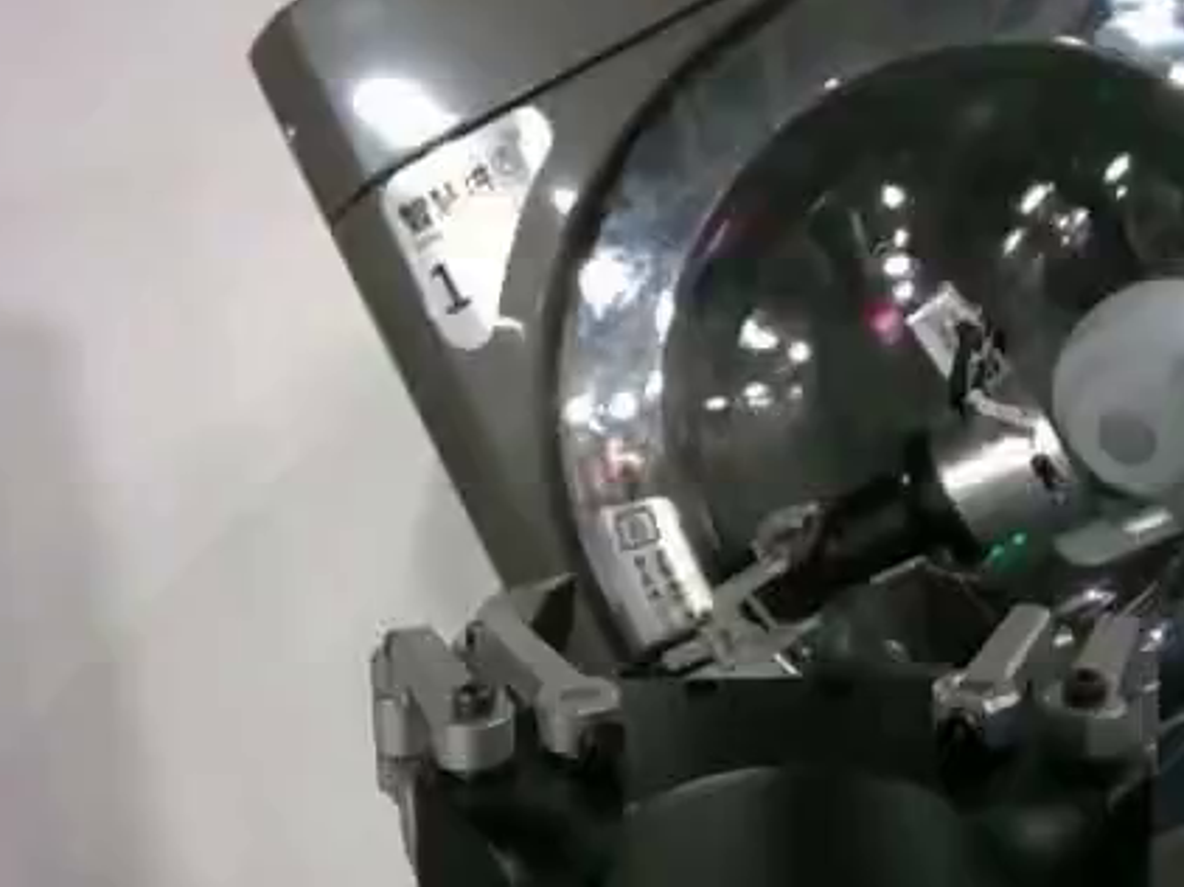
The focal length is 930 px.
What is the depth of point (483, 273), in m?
0.61
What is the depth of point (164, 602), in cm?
130.4
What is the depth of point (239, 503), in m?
1.31
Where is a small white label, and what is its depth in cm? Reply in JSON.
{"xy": [453, 197], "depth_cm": 60.9}
